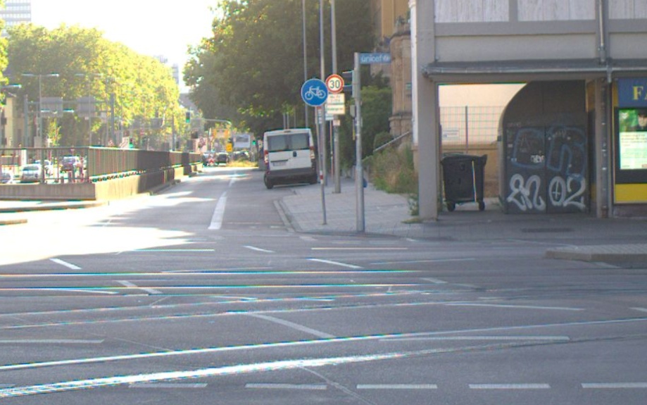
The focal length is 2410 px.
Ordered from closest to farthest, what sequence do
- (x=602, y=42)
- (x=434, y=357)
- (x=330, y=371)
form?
(x=330, y=371), (x=434, y=357), (x=602, y=42)

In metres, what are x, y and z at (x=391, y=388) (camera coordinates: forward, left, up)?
(15.03, -0.42, -1.15)

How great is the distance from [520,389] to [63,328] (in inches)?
253

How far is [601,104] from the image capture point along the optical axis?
177 ft

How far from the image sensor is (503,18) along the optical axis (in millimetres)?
49709

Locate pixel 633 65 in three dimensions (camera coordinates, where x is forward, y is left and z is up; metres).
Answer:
(47.77, -6.12, 2.67)

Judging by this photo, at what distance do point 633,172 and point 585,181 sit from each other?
3.42 meters

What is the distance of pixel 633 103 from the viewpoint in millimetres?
49495

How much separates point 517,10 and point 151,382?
34.9 meters

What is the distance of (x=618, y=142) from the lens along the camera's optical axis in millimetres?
49570

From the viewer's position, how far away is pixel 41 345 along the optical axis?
18577 mm

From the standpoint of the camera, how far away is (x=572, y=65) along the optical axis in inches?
1883

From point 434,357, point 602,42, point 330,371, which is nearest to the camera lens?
point 330,371

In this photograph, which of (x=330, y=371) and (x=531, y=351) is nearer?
(x=330, y=371)

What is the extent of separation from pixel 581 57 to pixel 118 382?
3496 centimetres

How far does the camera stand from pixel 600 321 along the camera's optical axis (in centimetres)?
2060

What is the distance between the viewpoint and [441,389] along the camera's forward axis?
15.3 meters

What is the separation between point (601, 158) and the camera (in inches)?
2081

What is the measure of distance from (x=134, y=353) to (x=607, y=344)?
3.55 metres

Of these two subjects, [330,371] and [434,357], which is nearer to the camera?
[330,371]

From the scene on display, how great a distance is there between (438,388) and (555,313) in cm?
655

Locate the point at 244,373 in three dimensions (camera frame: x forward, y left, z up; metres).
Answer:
(16.15, 0.53, -1.14)
